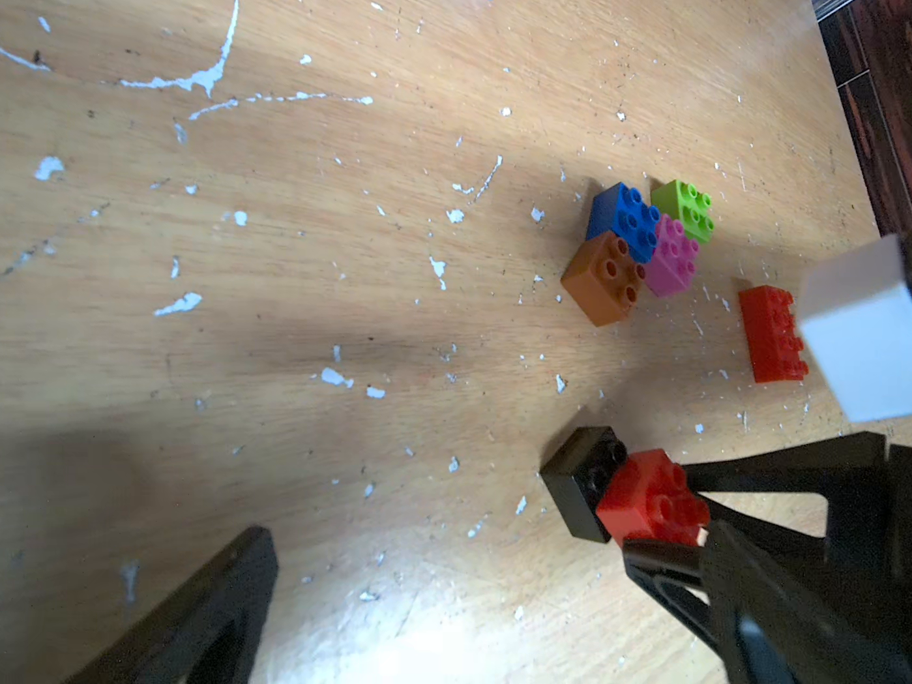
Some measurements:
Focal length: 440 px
Would the orange brick at [604, 278] need to travel left to come in line with the gripper, which stays still? True or false?
True.
The spot occupied by the orange brick at [604, 278] is where the pink brick at [669, 269] needs to end up; what move in the camera's left/right, up/down and forward/back directions gets it there? Report lengths in m.
Left by 0.047 metres, then down by 0.006 metres, then back by 0.038 metres.
Is the green brick at [678, 199] to the right of the gripper? True or false?
True.
